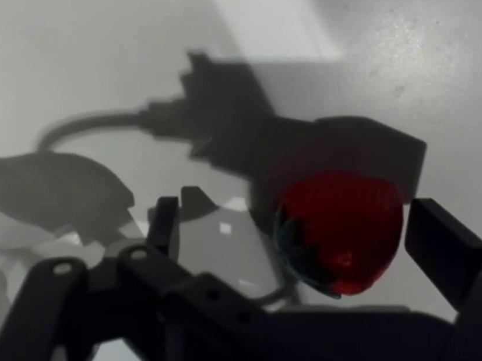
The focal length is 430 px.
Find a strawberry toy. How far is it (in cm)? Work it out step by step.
Location: (352, 221)
Edges: (275, 219), (397, 248)
Size in the image = √((397 - 275)² + (248 - 219)²) = 125 px
True size ≈ 4.3 cm
Depth = focal length × true size / size in the image = 430 × 4.3 / 125 = 14.8 cm
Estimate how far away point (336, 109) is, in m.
0.166
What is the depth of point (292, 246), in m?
0.151
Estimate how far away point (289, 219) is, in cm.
15.3
